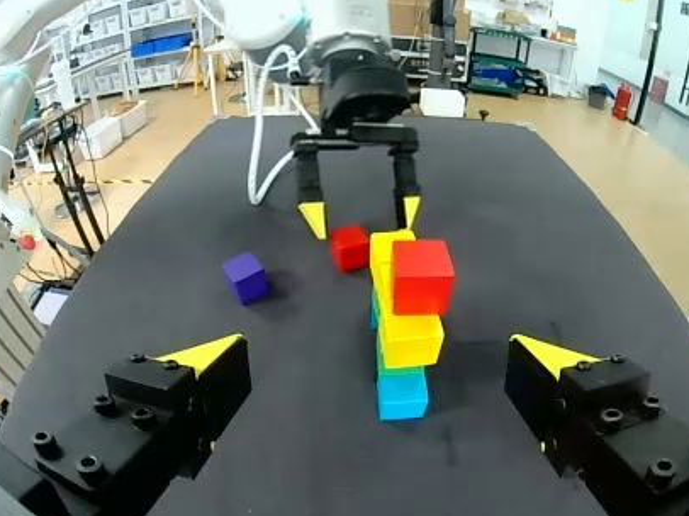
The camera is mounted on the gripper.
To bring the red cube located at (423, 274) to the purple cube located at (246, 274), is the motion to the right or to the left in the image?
left
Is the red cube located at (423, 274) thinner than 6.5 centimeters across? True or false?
true
